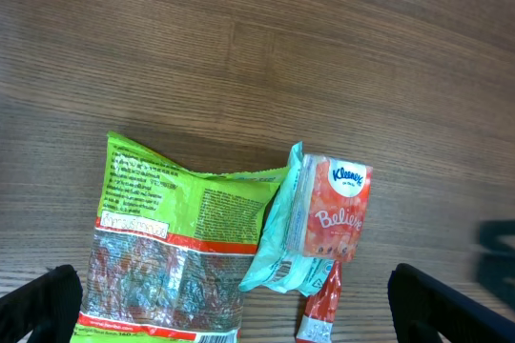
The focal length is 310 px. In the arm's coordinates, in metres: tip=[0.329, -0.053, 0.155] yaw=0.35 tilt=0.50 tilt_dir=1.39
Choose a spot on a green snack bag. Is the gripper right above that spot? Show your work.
Green snack bag: pixel (179, 218)
Going straight down, the gripper lands at: (185, 211)
Error right in the image ≈ -0.004 m
Error up in the image ≈ -0.006 m
Image right, in the arm's axes = (cos(yaw), sin(yaw)) = (cos(0.35), sin(0.35)) = (0.939, 0.343)
Image up, in the arm's axes = (-sin(yaw), cos(yaw)) = (-0.343, 0.939)
Move = error right * image right + error up * image up = -0.004 * (0.939, 0.343) + (-0.006) * (-0.343, 0.939) = (-0.002, -0.007) m
New position = tip + move = (0.329, -0.053) + (-0.002, -0.007) = (0.327, -0.060) m
Distance to move = sqrt((-0.002)^2 + (-0.007)^2) = 0.007 m
Lined up (within 0.02 m)? 0.007 < 0.02, so yes
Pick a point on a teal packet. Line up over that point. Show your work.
Teal packet: pixel (283, 271)
Going straight down, the gripper lands at: (185, 211)
Error right in the image ≈ 0.078 m
Error up in the image ≈ -0.050 m
Image right, in the arm's axes = (cos(yaw), sin(yaw)) = (cos(0.35), sin(0.35)) = (0.939, 0.343)
Image up, in the arm's axes = (-sin(yaw), cos(yaw)) = (-0.343, 0.939)
Move = error right * image right + error up * image up = 0.078 * (0.939, 0.343) + (-0.050) * (-0.343, 0.939) = (0.090, -0.020) m
New position = tip + move = (0.329, -0.053) + (0.090, -0.020) = (0.419, -0.073) m
Distance to move = sqrt(0.090^2 + (-0.020)^2) = 0.092 m
Lined up to begin with (within 0.02 m)? 0.092 >= 0.02, so no
